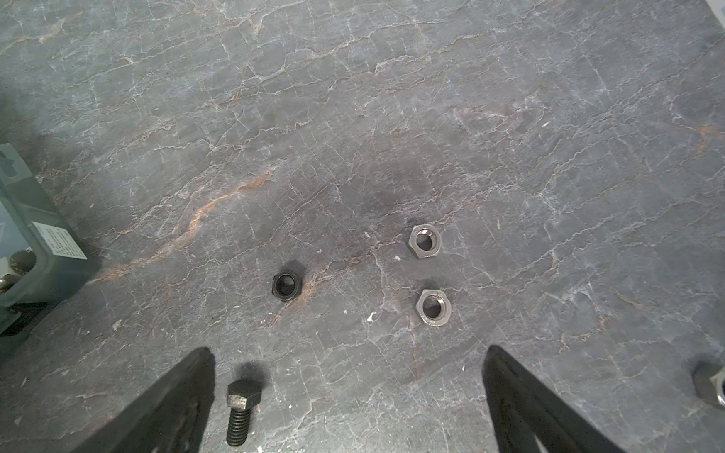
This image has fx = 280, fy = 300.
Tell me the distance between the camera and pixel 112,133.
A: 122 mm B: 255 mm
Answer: B
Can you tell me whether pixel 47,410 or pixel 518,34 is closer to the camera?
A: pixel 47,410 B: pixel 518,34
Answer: A
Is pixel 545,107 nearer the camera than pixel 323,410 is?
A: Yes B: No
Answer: B
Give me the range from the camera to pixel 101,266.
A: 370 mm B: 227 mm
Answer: B
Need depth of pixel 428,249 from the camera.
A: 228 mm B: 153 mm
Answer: A
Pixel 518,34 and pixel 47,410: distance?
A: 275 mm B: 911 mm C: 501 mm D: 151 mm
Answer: C
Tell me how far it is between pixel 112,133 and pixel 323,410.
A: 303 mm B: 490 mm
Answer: A
